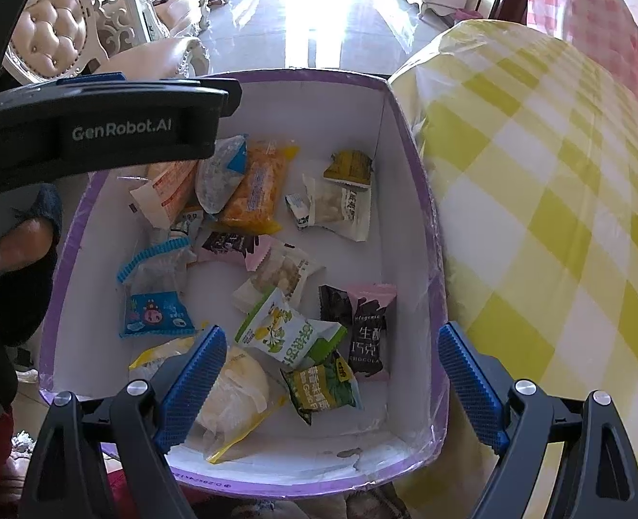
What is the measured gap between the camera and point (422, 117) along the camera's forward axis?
212mm

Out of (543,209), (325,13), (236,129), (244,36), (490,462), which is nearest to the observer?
(490,462)

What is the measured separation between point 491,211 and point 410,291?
79 millimetres

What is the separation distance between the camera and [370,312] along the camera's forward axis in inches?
9.40

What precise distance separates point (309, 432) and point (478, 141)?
0.272 meters

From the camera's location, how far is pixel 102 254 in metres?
0.214

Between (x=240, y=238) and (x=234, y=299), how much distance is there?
0.184ft

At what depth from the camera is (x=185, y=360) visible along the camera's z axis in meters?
0.084

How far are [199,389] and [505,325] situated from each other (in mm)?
153

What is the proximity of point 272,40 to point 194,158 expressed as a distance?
2.316 meters

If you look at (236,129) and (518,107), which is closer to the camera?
(518,107)

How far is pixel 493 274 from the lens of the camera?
0.151 m

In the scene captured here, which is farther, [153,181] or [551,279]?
[153,181]

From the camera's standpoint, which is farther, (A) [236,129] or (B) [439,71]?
(A) [236,129]

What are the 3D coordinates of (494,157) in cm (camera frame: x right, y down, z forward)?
(13.4, -7.7, 18.8)

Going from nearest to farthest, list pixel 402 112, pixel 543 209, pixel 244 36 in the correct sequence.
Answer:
1. pixel 543 209
2. pixel 402 112
3. pixel 244 36

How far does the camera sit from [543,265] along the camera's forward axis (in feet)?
0.500

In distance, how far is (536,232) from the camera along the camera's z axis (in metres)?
0.162

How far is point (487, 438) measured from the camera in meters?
0.063

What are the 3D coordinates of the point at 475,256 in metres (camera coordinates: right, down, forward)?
(0.092, -0.001, 0.156)

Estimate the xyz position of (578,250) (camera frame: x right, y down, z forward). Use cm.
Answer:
(19.2, -0.4, 15.7)

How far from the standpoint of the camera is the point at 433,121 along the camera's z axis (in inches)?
8.03

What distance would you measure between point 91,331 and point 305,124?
29.9 cm
